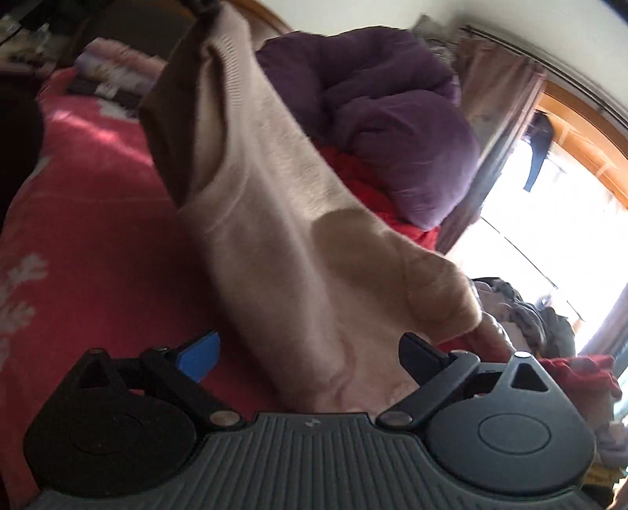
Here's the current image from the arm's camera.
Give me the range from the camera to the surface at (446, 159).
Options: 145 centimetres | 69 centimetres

69 centimetres

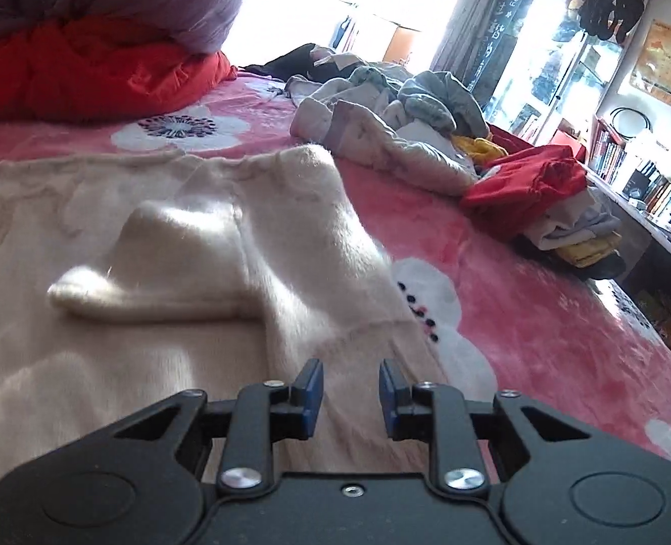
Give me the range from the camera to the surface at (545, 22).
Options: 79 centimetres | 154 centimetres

154 centimetres

